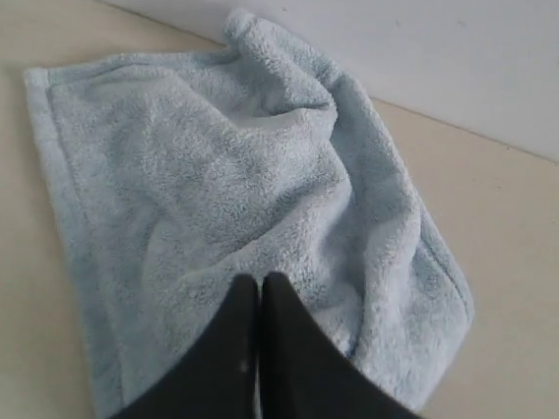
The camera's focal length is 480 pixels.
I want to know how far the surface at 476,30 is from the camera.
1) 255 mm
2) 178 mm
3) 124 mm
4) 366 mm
4
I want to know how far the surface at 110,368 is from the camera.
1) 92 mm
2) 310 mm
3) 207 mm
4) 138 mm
2
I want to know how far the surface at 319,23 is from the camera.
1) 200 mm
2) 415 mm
2
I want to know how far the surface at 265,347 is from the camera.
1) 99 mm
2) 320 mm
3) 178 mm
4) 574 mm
1
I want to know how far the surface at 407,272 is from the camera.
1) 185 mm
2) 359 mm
2
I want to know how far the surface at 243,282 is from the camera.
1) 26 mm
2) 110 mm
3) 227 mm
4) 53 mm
2
